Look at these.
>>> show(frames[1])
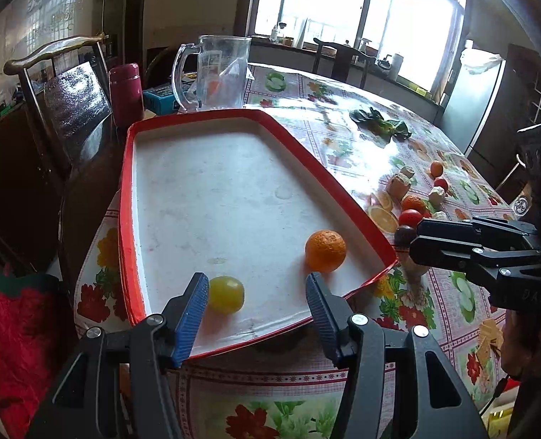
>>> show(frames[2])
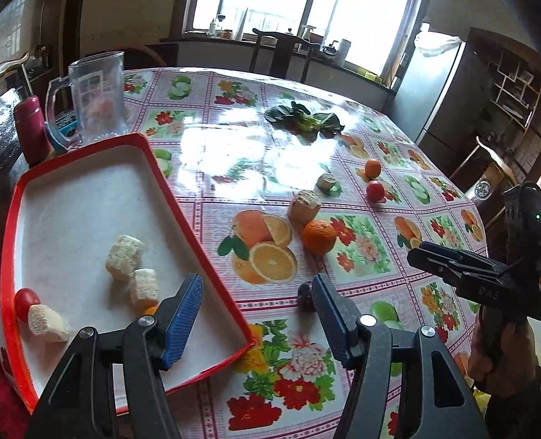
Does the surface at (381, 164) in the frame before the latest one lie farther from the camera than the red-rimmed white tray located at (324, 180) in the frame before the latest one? Yes
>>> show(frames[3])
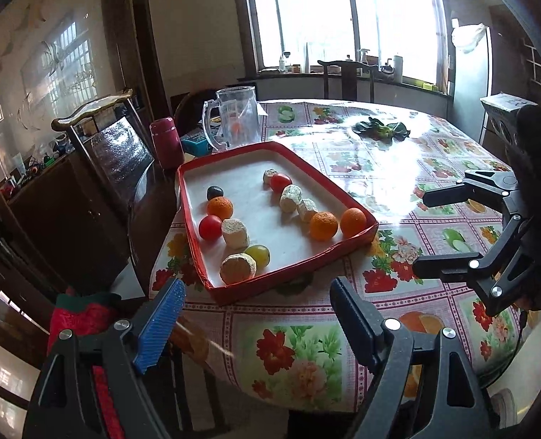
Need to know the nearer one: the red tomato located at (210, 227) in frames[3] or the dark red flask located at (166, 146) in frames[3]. The red tomato
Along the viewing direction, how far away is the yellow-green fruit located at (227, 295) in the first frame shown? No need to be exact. 13 cm
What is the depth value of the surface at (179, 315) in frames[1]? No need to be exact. 8 cm
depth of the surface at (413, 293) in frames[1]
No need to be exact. 18 cm
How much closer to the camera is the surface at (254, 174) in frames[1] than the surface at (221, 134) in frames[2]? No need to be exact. 9 cm
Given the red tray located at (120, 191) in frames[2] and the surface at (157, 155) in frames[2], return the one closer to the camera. The red tray located at (120, 191) in frames[2]
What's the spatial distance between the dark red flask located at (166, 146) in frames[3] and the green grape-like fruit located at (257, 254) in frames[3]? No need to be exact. 42 cm
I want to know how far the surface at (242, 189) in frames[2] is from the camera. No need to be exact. 27 cm
